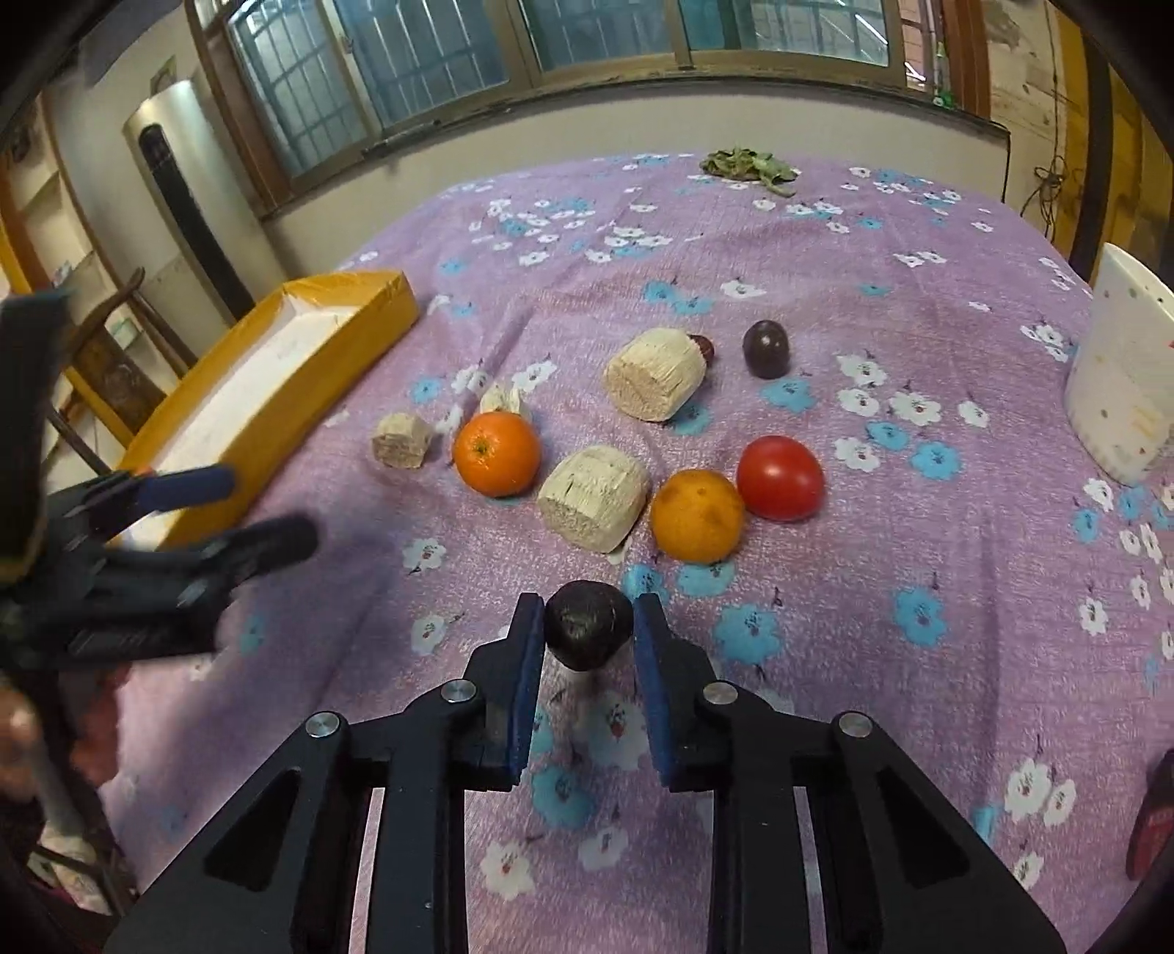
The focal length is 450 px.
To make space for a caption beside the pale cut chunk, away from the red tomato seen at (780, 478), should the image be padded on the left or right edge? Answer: left
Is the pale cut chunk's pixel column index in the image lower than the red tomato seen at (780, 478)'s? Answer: yes
